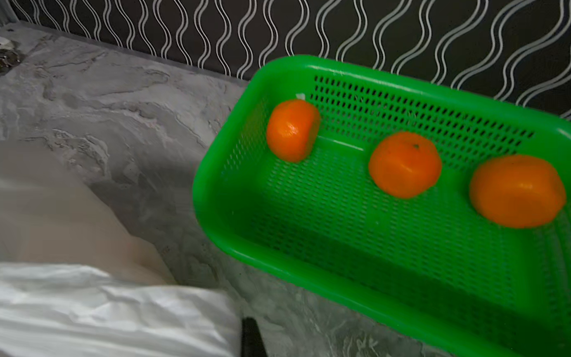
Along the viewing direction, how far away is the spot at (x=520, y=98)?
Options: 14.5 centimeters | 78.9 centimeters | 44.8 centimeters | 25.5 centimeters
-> 44.8 centimeters
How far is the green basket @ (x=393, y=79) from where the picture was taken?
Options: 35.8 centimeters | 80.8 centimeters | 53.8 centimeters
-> 35.8 centimeters
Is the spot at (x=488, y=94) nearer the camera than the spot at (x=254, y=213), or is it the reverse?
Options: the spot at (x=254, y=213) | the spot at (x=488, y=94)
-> the spot at (x=254, y=213)
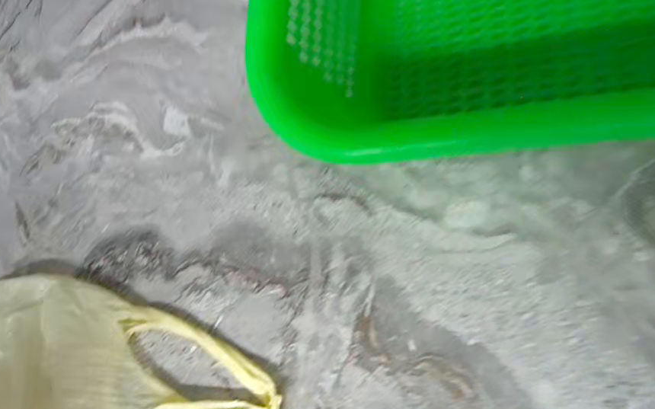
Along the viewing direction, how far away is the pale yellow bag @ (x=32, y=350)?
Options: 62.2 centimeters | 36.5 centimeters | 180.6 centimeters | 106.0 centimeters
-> 36.5 centimeters
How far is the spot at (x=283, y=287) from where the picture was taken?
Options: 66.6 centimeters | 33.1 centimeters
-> 33.1 centimeters
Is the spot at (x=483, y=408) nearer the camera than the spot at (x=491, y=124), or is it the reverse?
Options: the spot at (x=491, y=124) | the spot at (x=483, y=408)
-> the spot at (x=491, y=124)
